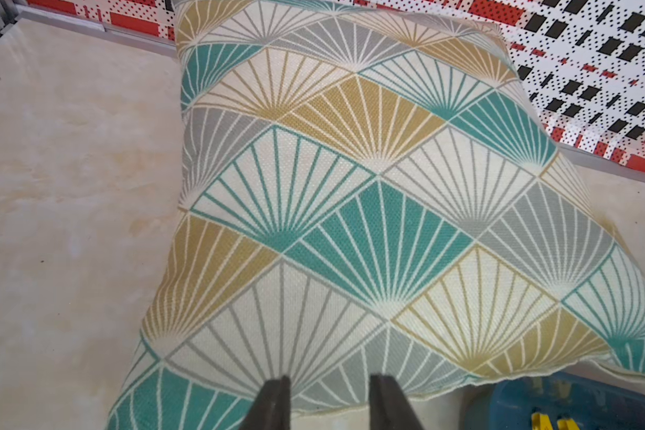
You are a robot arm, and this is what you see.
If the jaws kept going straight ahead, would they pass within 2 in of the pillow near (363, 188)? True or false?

true

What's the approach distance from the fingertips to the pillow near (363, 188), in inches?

about 5.3 in

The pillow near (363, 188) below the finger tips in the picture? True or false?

false

